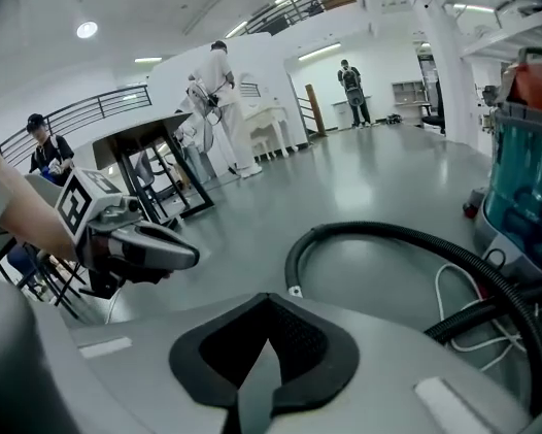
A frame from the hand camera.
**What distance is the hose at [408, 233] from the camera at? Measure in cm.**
33.3 cm

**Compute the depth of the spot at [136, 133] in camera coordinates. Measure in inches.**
27.6 in

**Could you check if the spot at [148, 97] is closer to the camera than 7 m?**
Yes

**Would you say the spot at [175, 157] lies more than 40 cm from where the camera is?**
Yes

